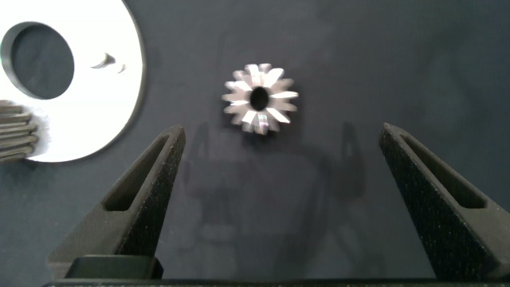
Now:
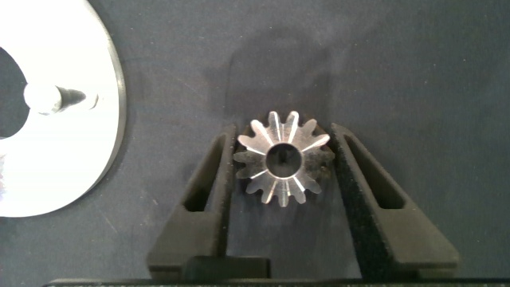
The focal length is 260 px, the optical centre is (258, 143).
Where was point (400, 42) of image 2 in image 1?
[341, 19]
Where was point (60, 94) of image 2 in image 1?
[106, 55]
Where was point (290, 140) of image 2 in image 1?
[265, 83]
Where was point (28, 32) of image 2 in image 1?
[77, 19]
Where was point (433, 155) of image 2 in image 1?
[373, 101]
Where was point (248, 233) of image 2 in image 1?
[238, 171]
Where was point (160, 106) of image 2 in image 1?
[170, 71]
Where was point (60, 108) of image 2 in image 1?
[103, 65]
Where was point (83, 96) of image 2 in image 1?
[115, 61]
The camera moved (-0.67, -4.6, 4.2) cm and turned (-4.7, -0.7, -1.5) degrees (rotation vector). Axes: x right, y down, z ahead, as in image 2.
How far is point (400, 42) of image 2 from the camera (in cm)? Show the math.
Match in image 1: (341, 19)
Lens distortion: small
Without the rotation = (341, 19) rotated by (4.7, 0.7, 1.5) degrees = (352, -6)
Disparity in x = 352 − 400 = -48 px
Pixels from centre = 352 − 258 = 94 px
Depth = (focal length × move right − pixels from centre × move ahead) / disparity = (260 × (-0.67) − 94 × 4.2) / (-48) = (-174.2 − 394.8) / (-48) = -569 / (-48) = 11.9 cm
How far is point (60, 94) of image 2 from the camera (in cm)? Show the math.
Match in image 1: (106, 55)
Lens distortion: small
Without the rotation = (106, 55) rotated by (4.7, 0.7, 1.5) degrees = (108, 27)
Disparity in y = 27 − 94 = -67 px
Pixels from centre = 27 − 143 = -116 px
Depth = (focal length × move down − pixels from centre × move ahead) / disparity = (260 × (-4.6) − (-116) × 4.2) / (-67) = (-1196 − (-487.2)) / (-67) = -708.8 / (-67) = 10.6 cm
